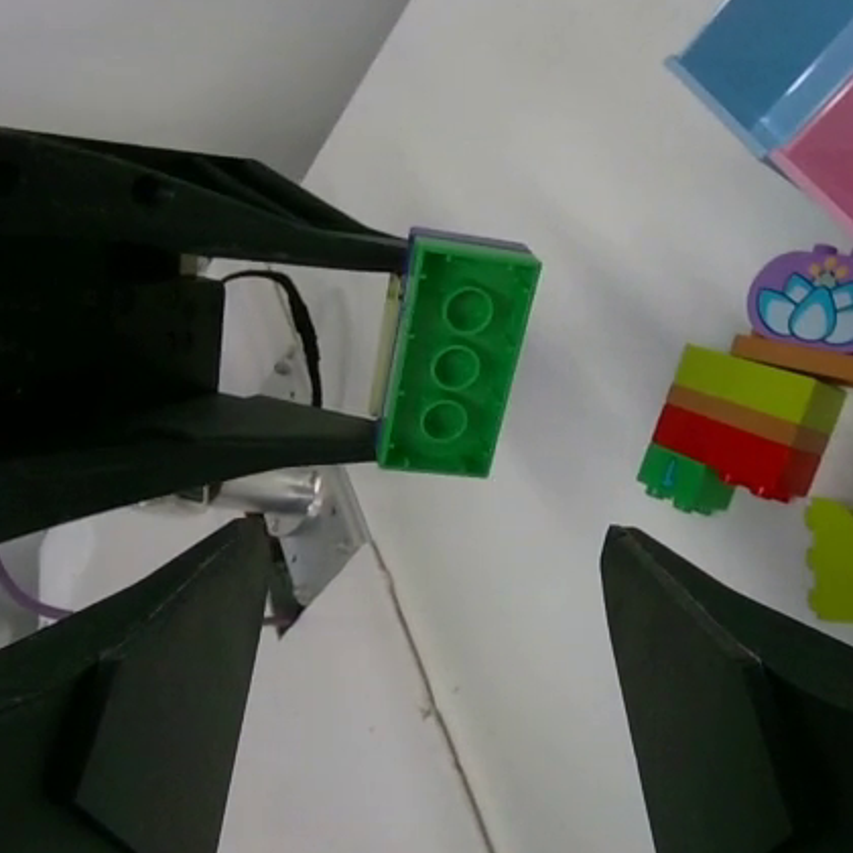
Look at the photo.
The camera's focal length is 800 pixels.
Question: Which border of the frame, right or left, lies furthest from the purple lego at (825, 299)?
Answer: left

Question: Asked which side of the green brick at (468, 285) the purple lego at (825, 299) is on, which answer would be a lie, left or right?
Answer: left

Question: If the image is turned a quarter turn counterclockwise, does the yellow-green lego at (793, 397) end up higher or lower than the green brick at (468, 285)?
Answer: higher

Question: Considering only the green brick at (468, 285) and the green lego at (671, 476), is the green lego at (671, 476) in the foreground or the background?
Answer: the background

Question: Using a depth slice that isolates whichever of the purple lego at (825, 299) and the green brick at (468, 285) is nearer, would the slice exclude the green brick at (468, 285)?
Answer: no

